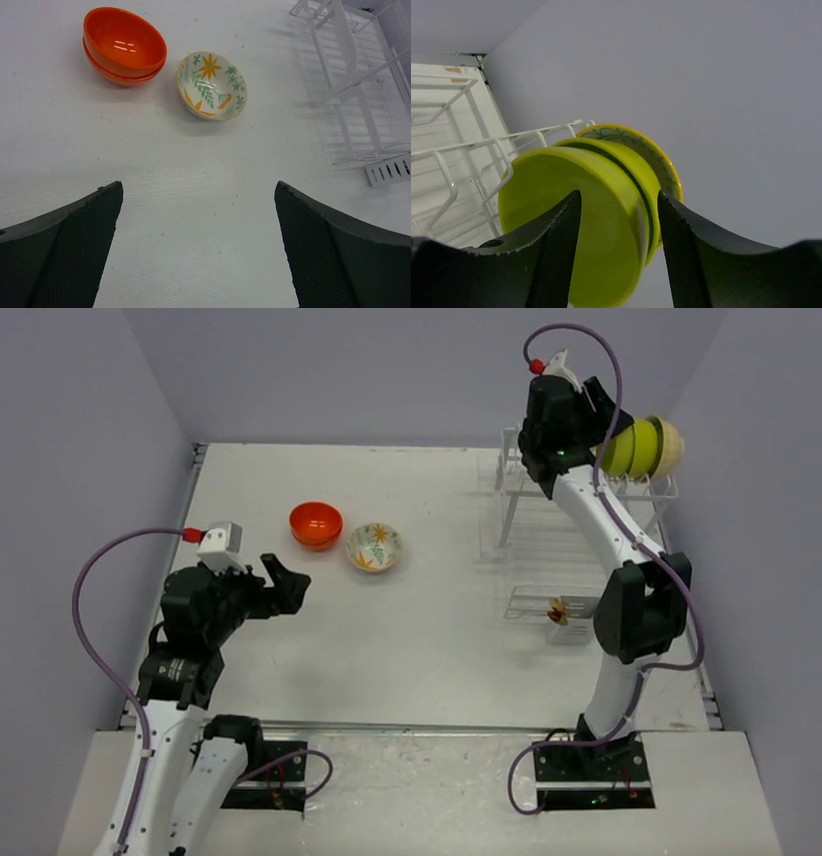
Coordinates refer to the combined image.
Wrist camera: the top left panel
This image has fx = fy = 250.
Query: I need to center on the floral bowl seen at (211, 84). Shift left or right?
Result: right
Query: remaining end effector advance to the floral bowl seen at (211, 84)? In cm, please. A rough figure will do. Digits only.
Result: 31
